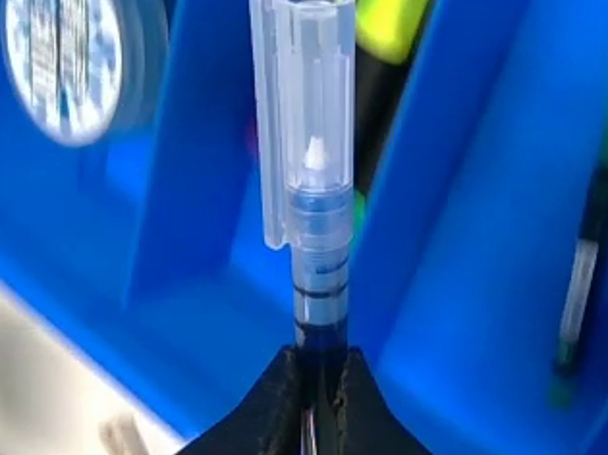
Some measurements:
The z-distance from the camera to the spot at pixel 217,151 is 28.6 cm.
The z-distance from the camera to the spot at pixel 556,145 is 23.2 cm.
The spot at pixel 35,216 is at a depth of 32.5 cm.
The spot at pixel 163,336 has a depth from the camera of 28.1 cm.
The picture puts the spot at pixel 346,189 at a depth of 12.5 cm.
